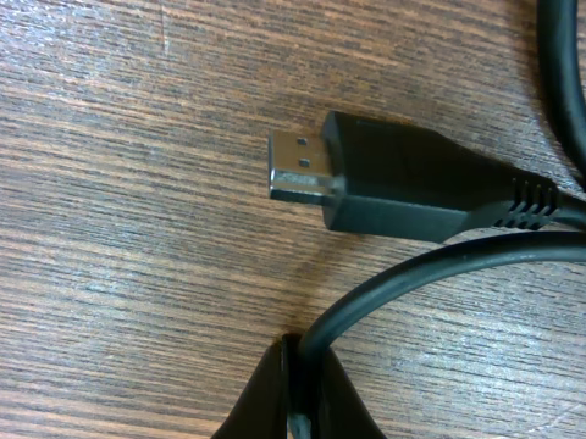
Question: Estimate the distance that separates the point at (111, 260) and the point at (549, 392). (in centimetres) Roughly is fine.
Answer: 11 centimetres

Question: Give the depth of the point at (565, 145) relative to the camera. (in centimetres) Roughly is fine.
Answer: 7 centimetres

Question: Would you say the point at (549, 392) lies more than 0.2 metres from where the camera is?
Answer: no

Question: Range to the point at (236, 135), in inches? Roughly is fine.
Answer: 3 inches

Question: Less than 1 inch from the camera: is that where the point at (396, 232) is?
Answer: no

